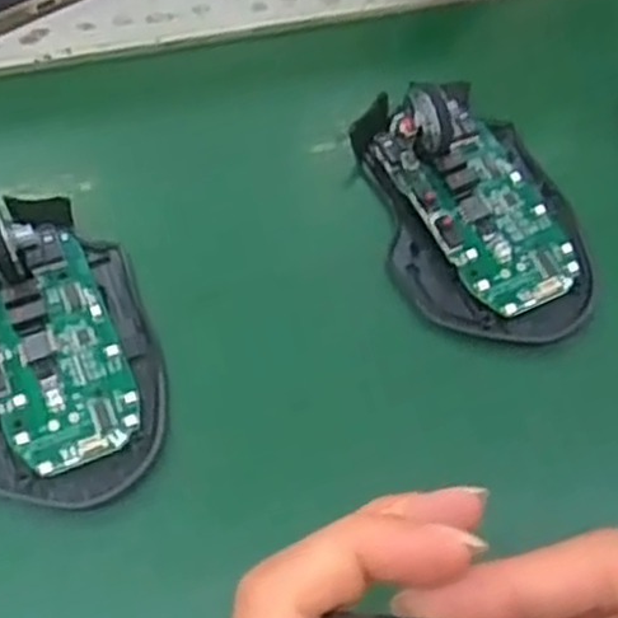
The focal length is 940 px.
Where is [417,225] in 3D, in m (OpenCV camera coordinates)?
(0.042, -0.032, 0.361)

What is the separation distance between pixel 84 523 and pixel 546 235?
0.197 m

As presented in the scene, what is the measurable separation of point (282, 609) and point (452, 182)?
0.216 metres

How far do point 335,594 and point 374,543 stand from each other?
1.3 cm

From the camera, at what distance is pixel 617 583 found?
19.0 cm

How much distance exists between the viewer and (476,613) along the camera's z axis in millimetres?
197

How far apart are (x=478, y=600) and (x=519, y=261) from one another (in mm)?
177

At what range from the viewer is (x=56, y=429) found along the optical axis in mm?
315

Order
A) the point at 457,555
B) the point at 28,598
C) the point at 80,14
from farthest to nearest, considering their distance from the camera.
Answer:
the point at 80,14 > the point at 28,598 > the point at 457,555

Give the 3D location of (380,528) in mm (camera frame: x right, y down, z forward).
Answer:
(15, 45, 191)

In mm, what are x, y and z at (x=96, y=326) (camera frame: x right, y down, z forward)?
(-75, 6, 333)

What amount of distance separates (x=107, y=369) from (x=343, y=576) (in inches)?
6.38

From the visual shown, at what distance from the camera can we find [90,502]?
12.18 inches

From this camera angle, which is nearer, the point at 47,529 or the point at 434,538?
the point at 434,538

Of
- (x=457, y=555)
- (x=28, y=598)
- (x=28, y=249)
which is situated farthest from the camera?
(x=28, y=249)

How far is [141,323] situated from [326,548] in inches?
6.67

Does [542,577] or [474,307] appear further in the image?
[474,307]

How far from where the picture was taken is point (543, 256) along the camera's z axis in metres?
0.351

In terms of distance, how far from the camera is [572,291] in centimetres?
34.7

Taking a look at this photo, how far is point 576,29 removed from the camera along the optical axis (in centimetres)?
45.0

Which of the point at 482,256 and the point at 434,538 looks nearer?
the point at 434,538

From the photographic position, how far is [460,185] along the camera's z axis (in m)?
0.361

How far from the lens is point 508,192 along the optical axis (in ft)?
1.197
